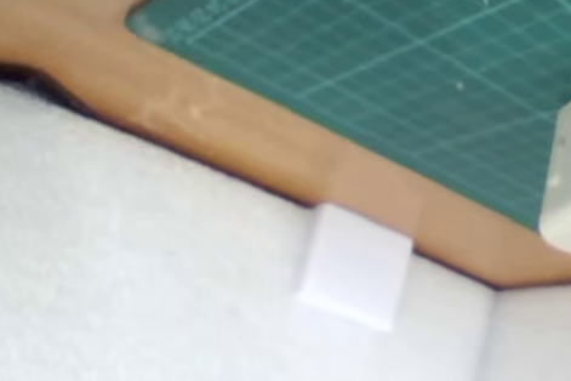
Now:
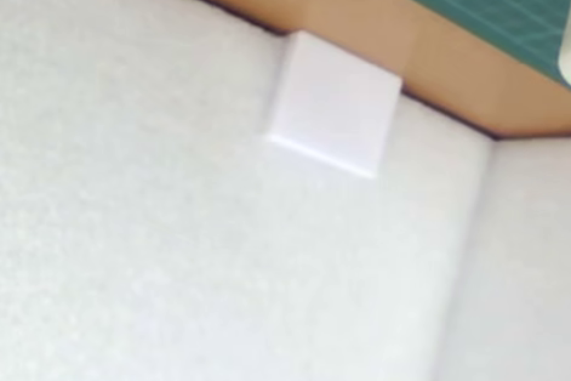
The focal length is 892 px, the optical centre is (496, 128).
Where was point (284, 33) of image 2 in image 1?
[312, 205]
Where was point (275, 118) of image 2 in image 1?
[306, 280]
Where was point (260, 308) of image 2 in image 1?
out of view
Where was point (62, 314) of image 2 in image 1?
out of view
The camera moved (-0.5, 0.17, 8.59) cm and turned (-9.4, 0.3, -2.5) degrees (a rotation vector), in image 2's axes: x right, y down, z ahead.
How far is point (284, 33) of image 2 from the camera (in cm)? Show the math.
Match in image 1: (312, 205)
Lens distortion: small
With the camera's turn undone = (312, 205) rotated by (9.4, -0.3, 2.5) degrees = (307, 50)
Disparity in x = 307 - 284 = 23 px
Pixels from centre = 307 - 496 = -189 px
Depth = (focal length · move right - pixels from centre · move ahead) / disparity = (892 · (-0.5) - (-189) · 8.59) / 23 = (-446 - (-1623.51)) / 23 = 1177.51 / 23 = 51.2 cm
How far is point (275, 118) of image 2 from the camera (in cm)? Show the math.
Match in image 1: (306, 280)
Lens distortion: small
With the camera's turn undone = (306, 280) rotated by (9.4, -0.3, 2.5) degrees = (300, 124)
Disparity in x = 300 - 275 = 25 px
Pixels from centre = 300 - 496 = -196 px
Depth = (focal length · move right - pixels from centre · move ahead) / disparity = (892 · (-0.5) - (-196) · 8.59) / 25 = (-446 - (-1683.64)) / 25 = 1237.64 / 25 = 49.5 cm
